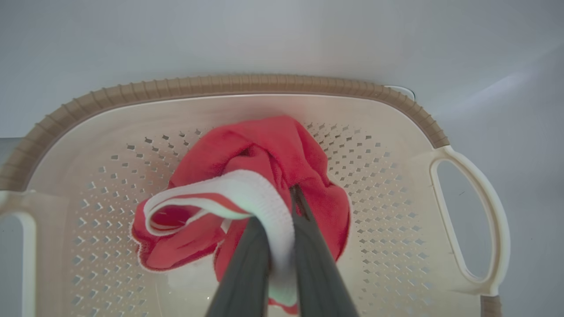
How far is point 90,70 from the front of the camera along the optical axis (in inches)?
5.50

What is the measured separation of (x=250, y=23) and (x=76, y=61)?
0.383 feet

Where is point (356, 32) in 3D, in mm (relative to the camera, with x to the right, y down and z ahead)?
(47, -89, 134)

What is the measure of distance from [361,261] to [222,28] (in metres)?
0.238

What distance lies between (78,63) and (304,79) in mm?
157

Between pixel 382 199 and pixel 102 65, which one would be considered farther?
pixel 382 199

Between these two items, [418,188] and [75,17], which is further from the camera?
[418,188]

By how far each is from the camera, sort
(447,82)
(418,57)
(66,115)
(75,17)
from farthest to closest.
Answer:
(447,82) → (418,57) → (66,115) → (75,17)

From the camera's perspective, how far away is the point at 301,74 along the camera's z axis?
0.558 ft

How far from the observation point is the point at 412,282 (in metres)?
0.176

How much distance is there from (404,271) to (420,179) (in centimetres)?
8.1

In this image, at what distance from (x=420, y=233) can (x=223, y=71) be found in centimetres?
20.2

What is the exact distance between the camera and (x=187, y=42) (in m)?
0.129

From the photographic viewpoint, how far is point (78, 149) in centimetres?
15.9

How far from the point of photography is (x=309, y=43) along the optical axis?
140 mm

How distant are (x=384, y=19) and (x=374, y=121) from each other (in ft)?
0.262

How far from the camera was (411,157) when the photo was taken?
0.176 meters

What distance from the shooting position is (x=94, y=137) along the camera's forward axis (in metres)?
0.160

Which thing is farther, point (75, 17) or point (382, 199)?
point (382, 199)

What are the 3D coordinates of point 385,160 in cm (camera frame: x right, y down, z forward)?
(9.4, -1.0, 19.5)

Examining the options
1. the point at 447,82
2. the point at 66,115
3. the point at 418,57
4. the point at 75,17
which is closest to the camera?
the point at 75,17

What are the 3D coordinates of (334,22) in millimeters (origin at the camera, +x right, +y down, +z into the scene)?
(31, -89, 125)

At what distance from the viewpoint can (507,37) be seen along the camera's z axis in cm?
14.5
